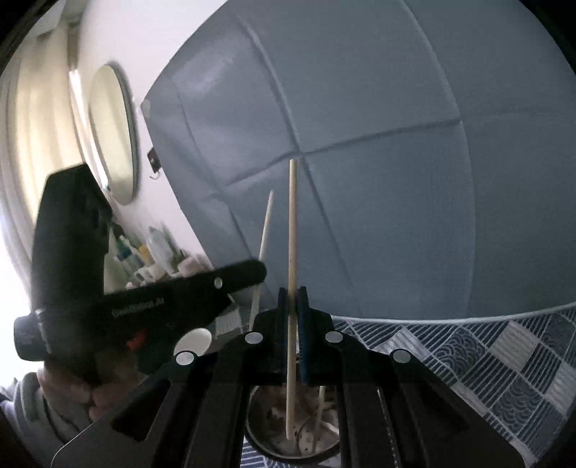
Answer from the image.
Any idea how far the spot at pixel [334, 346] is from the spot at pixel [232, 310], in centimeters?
They're about 56.7 centimetres apart.
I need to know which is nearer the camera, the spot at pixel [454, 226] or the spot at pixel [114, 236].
I'd say the spot at pixel [454, 226].
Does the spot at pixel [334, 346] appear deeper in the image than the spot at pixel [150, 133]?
No.
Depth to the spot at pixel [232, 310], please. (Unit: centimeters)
Roughly 59.2 centimetres.
